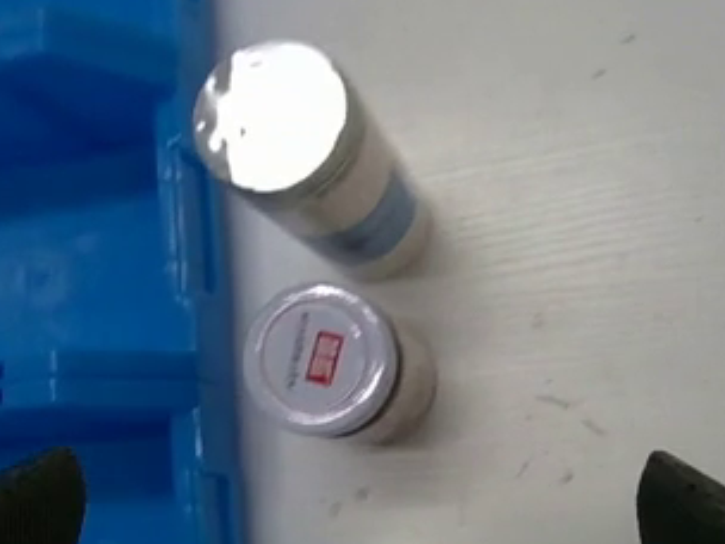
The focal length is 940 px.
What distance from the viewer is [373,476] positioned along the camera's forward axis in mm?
446

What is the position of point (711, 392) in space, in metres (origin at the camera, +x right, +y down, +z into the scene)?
(0.158, 0.054, 0.413)

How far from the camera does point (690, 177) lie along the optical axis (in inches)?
17.17

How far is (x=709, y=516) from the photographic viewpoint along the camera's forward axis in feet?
0.36

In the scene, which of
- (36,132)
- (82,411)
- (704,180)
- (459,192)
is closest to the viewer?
(82,411)

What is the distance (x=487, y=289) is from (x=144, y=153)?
0.20 m

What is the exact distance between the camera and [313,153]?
1.072ft

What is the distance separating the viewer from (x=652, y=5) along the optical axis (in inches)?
18.01

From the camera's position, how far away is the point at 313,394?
1.195 feet

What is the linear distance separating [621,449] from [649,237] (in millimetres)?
100

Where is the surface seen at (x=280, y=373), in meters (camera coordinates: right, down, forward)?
(-0.032, 0.041, 0.370)

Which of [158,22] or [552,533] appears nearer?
[552,533]

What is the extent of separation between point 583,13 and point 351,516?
0.886 feet

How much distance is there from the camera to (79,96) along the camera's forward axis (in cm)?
46.3

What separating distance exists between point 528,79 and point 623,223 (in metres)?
0.09

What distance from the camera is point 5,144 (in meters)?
0.51

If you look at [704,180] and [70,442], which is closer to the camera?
[704,180]

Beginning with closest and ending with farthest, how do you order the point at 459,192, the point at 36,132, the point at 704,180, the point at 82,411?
the point at 82,411
the point at 704,180
the point at 459,192
the point at 36,132

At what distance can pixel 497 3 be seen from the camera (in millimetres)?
479

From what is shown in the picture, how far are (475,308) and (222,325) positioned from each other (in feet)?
0.41

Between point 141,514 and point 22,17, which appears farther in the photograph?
point 141,514

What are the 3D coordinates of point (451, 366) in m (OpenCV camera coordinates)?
(0.043, 0.046, 0.447)

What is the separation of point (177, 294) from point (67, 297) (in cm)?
10.7
